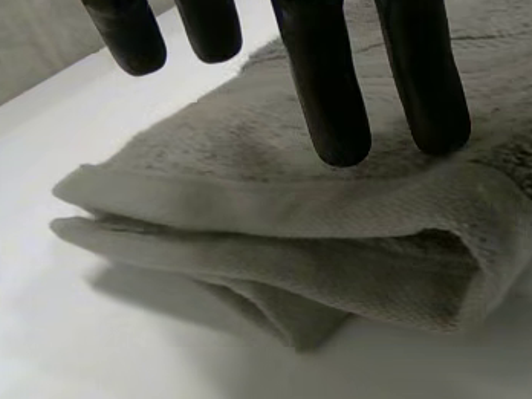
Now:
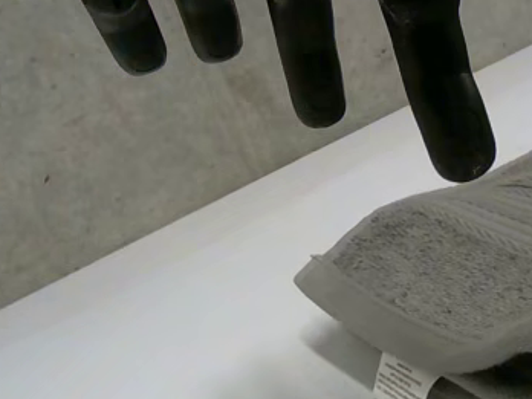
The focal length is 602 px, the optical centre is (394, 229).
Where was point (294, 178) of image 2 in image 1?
[95, 67]
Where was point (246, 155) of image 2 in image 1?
[39, 46]
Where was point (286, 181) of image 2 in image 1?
[86, 71]
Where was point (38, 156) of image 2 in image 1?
out of view
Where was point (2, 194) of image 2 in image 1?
out of view
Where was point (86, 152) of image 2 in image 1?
out of view
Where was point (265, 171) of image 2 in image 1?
[66, 64]
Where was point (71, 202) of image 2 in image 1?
out of view
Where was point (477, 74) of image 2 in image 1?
out of view
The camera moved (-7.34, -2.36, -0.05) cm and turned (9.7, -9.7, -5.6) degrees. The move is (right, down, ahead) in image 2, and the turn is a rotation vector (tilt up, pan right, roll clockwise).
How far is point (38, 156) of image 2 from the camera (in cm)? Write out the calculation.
In image 1: out of view, so can't triangulate
Depth by eye ≈ 62.2 cm
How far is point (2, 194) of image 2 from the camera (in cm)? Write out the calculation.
In image 1: out of view, so can't triangulate
Depth by eye ≈ 61.3 cm
